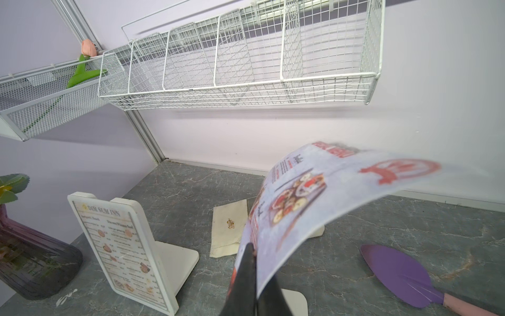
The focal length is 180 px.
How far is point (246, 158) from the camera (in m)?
0.565
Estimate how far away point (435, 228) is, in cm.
33.6
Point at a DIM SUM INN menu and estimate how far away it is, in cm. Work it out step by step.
Location: (120, 246)
Edge pixels: (67, 197), (179, 291)
Size in pixels = sqrt((179 - 67)^2 + (291 - 197)^2) = 146 px
Real size ≈ 25.1 cm
Depth = focal length * real size / size in pixels = 180 * 25.1 / 146 = 30.9 cm
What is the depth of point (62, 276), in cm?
39.5
